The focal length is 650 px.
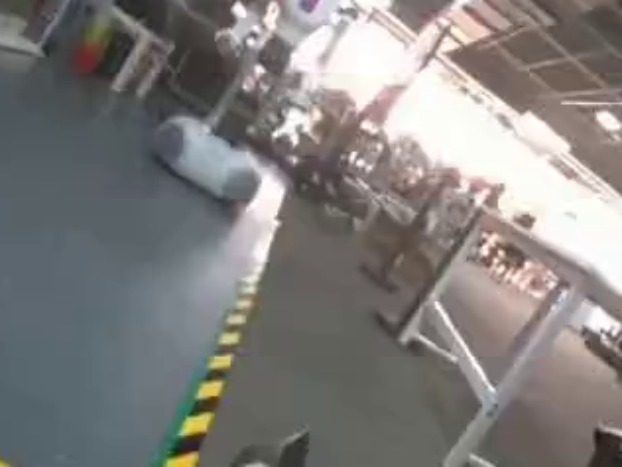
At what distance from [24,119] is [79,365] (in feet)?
6.399

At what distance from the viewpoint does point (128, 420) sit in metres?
1.313

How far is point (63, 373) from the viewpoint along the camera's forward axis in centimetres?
134.2

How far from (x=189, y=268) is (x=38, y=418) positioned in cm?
126.9

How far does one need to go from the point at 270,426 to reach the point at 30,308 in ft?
1.963

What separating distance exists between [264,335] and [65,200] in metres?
0.795

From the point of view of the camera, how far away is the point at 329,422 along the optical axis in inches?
72.75

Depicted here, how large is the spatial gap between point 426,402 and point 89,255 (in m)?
1.380

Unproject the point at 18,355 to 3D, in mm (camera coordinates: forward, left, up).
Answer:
(1319, 540, -234)

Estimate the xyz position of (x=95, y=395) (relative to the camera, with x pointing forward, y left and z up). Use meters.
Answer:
(1.333, 0.411, -0.317)

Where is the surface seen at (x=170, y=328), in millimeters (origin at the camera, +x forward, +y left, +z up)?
(1834, 369, -259)

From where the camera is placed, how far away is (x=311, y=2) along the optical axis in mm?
3531

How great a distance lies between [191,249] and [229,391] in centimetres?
109.3

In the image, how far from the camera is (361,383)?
2.338 m

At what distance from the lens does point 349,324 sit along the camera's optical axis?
3060 mm

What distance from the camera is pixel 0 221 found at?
1.877 metres

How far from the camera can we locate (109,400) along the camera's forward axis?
4.383ft

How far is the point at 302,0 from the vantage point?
3.525 meters
